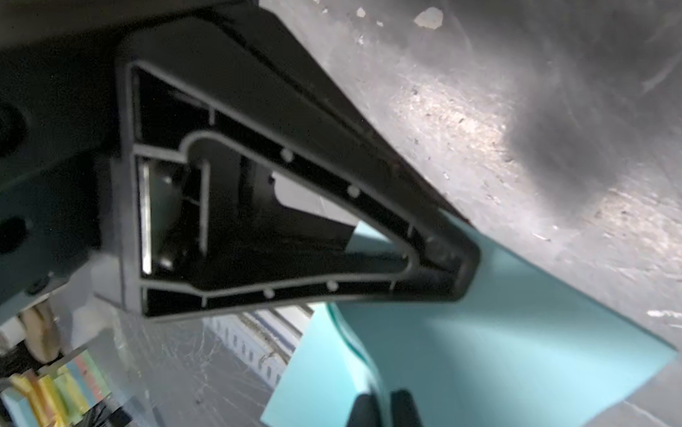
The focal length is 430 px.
- Check whether the distance from the camera to pixel (490, 90) is below 10 centimeters. (Y/N)
= N
- I'd like the distance from the camera to pixel (49, 73). Answer in centimeters. Digits only.
= 7.1
- Depth ordering question: pixel (11, 154) in front of pixel (619, 382) relative to the camera? (Y/N)
= Y
- How far does pixel (418, 425) lie from the point of view of this shot? Answer in centimeters. Digits only.
= 8.4
- Tell me how far into the scene pixel (590, 238) sits, measured from the camera. Answer in centimeters. Digits only.
= 17.1
